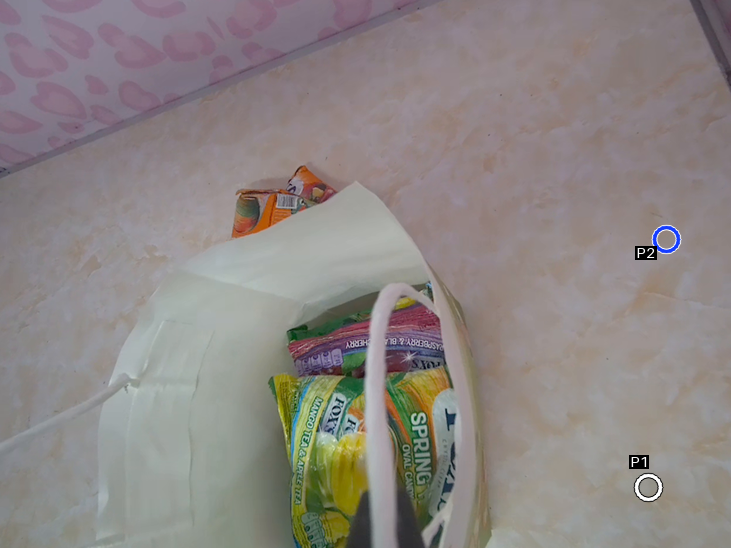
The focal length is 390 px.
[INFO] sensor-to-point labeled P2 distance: 371 millimeters
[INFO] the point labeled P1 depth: 324 millimeters
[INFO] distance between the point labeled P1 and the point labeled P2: 215 millimeters
